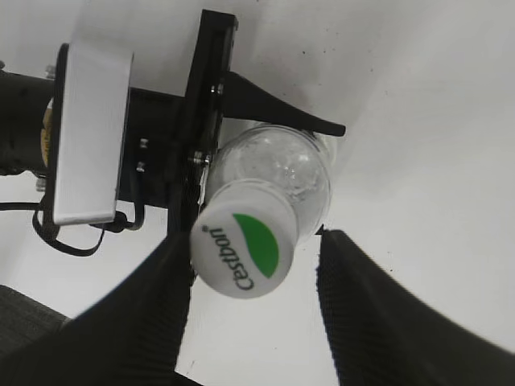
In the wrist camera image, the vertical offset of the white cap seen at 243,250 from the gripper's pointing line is 0.007 m up.
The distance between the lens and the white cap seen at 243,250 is 0.114 m.
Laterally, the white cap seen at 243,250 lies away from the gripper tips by 0.004 m left.
